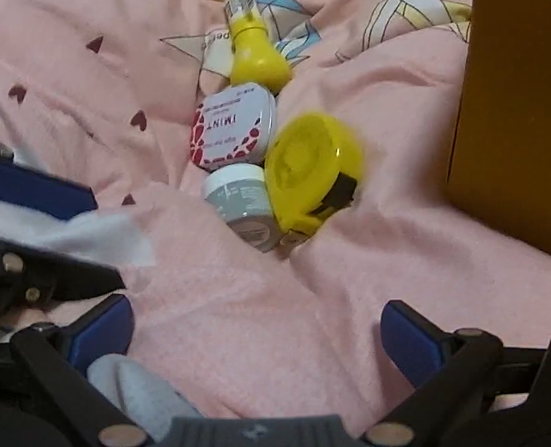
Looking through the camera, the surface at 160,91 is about 27.2 cm away.
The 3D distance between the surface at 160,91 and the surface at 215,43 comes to 5.8 cm.
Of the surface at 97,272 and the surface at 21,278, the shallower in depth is the surface at 21,278.
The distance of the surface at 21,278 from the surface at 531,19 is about 17.2 cm.
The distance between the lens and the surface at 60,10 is 23.1 cm.
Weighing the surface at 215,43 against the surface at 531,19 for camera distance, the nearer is the surface at 531,19.
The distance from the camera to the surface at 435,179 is 19.6 cm.
